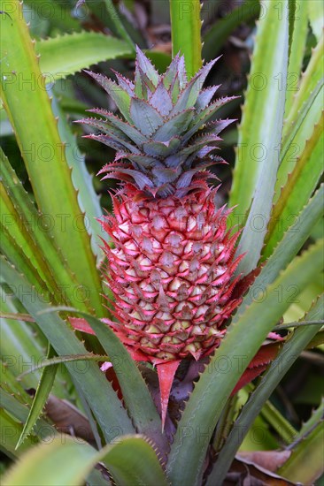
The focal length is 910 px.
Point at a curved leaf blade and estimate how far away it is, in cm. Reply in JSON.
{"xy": [77, 52], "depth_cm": 101.4}
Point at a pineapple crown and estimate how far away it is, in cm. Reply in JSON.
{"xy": [159, 127], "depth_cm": 66.1}
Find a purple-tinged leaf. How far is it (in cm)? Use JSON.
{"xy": [192, 89], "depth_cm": 66.9}
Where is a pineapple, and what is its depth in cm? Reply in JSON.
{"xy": [166, 216], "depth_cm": 67.7}
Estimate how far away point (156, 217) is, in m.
0.674
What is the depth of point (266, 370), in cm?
70.7
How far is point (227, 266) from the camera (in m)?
0.704
